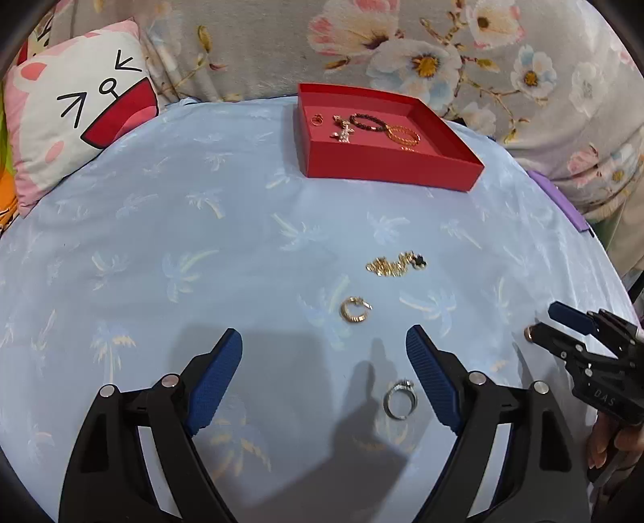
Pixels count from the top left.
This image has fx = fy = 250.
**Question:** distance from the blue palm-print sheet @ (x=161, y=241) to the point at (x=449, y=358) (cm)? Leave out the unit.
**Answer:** 21.3

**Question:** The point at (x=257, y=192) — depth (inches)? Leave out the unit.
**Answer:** 9.3

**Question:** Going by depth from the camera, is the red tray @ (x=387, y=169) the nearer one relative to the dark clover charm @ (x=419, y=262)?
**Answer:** Nope

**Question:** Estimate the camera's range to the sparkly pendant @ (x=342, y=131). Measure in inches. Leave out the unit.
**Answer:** 12.7

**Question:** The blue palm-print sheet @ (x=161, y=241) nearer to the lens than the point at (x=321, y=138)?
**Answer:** Yep

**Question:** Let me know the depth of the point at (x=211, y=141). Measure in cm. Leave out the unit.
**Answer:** 31.1

